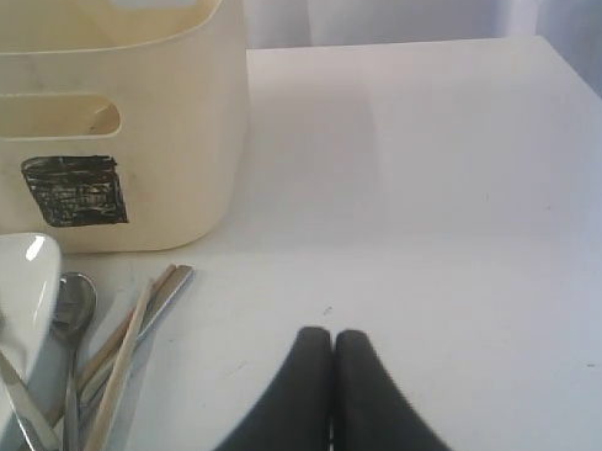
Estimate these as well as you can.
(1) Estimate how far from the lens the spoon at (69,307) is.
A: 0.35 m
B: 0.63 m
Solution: A
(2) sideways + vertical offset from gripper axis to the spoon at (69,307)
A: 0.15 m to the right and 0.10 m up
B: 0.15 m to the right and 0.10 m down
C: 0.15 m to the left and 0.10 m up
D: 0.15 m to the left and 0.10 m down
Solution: D
